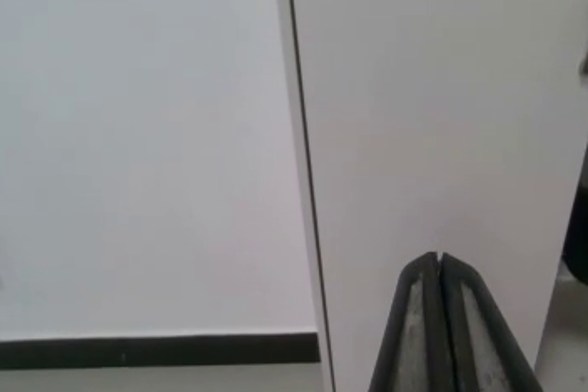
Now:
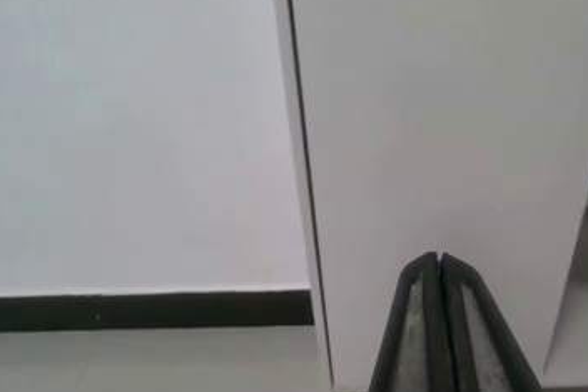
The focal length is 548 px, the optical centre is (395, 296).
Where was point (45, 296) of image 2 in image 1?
[78, 338]
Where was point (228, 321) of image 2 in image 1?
[242, 359]
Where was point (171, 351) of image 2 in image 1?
[191, 387]
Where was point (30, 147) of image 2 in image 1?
[70, 215]
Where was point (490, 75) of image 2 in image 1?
[468, 200]
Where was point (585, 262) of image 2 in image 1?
[563, 311]
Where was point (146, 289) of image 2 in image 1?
[168, 332]
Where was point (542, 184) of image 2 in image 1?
[513, 277]
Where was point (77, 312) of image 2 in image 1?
[106, 352]
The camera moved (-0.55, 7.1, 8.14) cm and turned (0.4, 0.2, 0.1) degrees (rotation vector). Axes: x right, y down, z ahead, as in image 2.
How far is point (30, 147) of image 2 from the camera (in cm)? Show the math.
In image 1: (70, 215)
Lens distortion: small
Without the rotation = (70, 215) rotated by (-0.4, -0.2, -0.1) degrees = (68, 219)
Parallax in y = 219 - 147 = 72 px
Pixels from centre = 219 - 296 = -77 px
Depth = (focal length * move down - pixels from centre * move ahead) / parallax = (548 * 7.1 - (-77) * 8.14) / 72 = (3890.8 - (-626.78)) / 72 = 4517.58 / 72 = 62.7 cm
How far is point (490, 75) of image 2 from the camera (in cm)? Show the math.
In image 1: (468, 200)
Lens distortion: small
Without the rotation = (468, 200) rotated by (-0.4, -0.2, -0.1) degrees = (466, 204)
Parallax in y = 204 - 75 = 129 px
Pixels from centre = 204 - 296 = -92 px
Depth = (focal length * move down - pixels from centre * move ahead) / parallax = (548 * 7.1 - (-92) * 8.14) / 129 = (3890.8 - (-748.88)) / 129 = 4639.68 / 129 = 36.0 cm
